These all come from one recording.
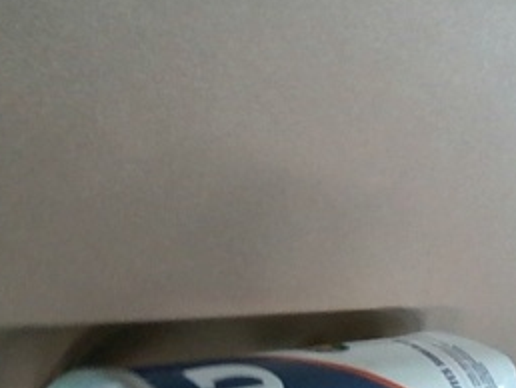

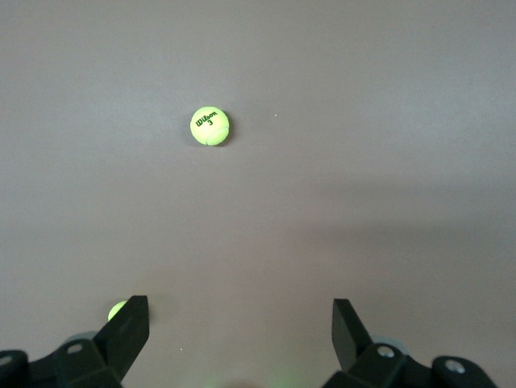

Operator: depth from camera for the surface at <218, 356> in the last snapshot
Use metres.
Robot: 0.670 metres
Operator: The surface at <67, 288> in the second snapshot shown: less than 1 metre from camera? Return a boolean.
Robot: True
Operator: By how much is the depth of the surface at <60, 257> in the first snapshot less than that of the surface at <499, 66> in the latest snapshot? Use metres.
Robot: 0.385 metres
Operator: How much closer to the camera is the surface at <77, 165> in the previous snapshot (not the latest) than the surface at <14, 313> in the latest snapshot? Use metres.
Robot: 0.484 metres
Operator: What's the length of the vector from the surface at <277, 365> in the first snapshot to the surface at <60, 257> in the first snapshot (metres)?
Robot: 0.069 metres
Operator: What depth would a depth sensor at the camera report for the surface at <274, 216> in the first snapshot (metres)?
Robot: 0.233 metres
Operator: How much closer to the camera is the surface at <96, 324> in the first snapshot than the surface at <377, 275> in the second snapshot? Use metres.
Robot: 0.428 metres
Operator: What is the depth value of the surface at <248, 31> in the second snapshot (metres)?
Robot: 0.567 metres
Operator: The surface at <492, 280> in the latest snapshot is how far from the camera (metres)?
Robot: 0.634 metres
